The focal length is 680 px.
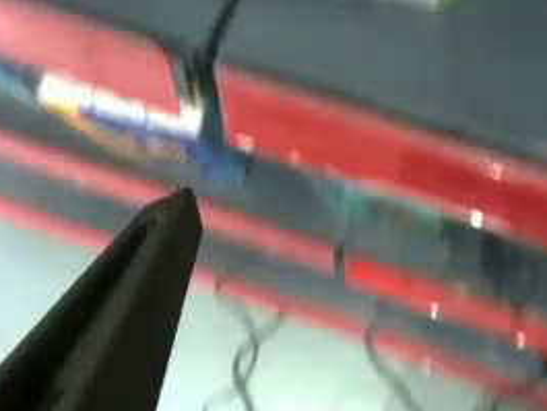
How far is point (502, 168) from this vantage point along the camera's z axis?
0.281m

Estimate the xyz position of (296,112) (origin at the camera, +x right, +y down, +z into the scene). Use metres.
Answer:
(0.012, -0.042, 0.317)

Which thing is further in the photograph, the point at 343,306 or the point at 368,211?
the point at 343,306

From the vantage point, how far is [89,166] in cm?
75.4

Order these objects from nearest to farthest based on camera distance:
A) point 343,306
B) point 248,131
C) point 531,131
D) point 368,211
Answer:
point 531,131 < point 248,131 < point 368,211 < point 343,306

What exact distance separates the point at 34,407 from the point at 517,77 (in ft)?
0.838

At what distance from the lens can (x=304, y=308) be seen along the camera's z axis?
39.43 inches

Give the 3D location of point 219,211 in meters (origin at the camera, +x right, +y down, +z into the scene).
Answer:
(-0.051, 0.007, 0.711)

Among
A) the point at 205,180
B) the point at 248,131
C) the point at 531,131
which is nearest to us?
the point at 531,131

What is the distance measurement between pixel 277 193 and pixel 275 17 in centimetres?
38.4

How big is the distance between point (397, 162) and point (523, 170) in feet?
0.191

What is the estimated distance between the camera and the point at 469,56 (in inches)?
11.70

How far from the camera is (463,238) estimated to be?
0.651 meters

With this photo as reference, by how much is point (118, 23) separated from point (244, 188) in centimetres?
37.6

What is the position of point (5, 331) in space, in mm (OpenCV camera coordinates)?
(-453, 221, 1266)

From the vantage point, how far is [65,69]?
0.371 metres

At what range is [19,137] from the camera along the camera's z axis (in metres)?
0.776

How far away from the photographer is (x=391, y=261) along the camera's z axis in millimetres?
660

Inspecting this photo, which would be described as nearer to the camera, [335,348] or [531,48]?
[531,48]

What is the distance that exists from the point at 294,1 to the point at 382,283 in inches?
15.67

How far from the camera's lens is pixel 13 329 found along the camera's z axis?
126.4 centimetres

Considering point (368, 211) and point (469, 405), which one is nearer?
point (368, 211)

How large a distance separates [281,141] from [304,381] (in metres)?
0.870
